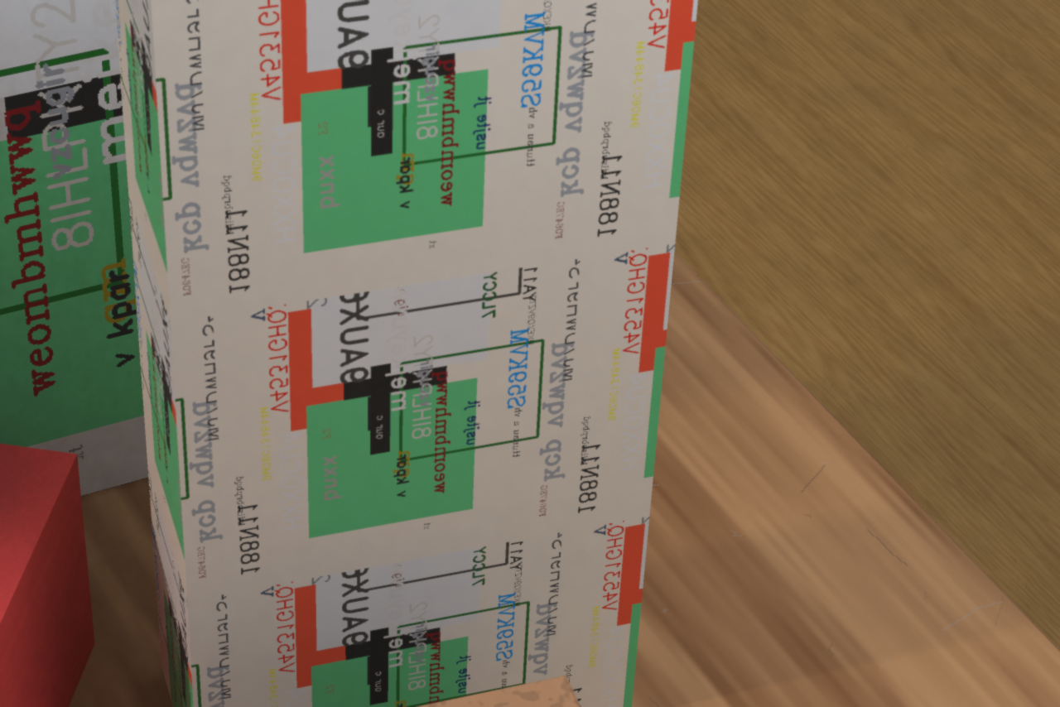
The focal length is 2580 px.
Prompt: Which is nearest the camera out of point column 132, row 412 and point column 236, row 158?
Response: Point column 236, row 158, by the look of it.

Prompt: How far back from the lens is point column 1009, row 79?
Response: Roughly 2428 millimetres.

Prompt: If I drew a straight line from point column 1033, row 133 to point column 108, row 107, how long would it be?
Response: It's about 1945 millimetres.

Prompt: Can you estimate how far point column 705, row 417 is from point column 1009, row 79?
Response: Estimated: 1912 millimetres.

Prompt: Which of point column 108, row 107 and point column 705, row 417 is at the front, depth-wise?
Response: Closer: point column 108, row 107

Prompt: I'd like the distance from the camera to point column 618, row 359.
Response: 449 millimetres or so.

Prompt: In this picture, how far from the camera is point column 1033, row 133?
Response: Roughly 2357 millimetres.

